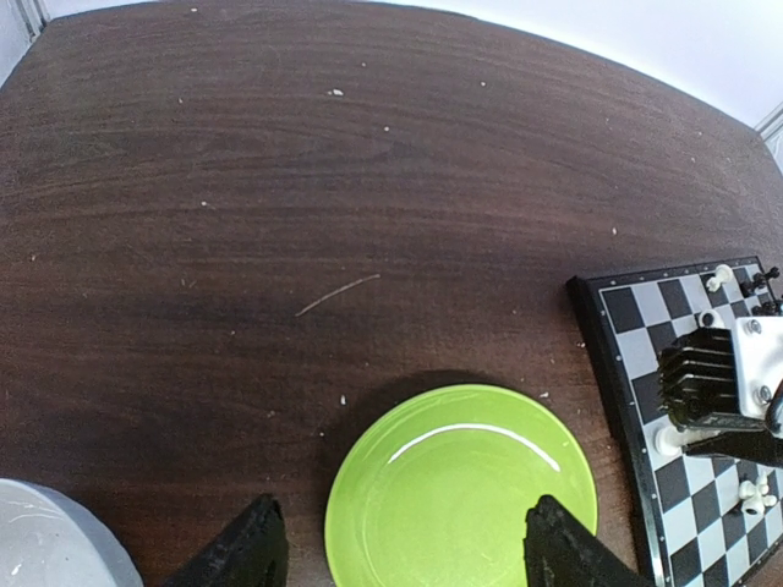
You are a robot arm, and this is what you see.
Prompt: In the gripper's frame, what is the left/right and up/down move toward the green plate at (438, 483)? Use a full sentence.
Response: Aligning the claw with the green plate at (438, 483) in the tool frame takes 0.7 in right and 3.3 in down.

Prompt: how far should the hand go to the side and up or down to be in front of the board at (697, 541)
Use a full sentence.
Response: In the plane at right angles to the fingers, the tool must move to align with the board at (697, 541) by 8.1 in right and 5.8 in down.

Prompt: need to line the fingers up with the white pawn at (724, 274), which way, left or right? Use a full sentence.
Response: Aligning the TCP with the white pawn at (724, 274) requires a shift to the right.

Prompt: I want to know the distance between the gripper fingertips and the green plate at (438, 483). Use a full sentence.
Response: From the fingertips, the distance to the green plate at (438, 483) comes to 4.7 in.

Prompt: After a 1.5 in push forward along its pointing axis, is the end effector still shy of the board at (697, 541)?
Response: Yep.

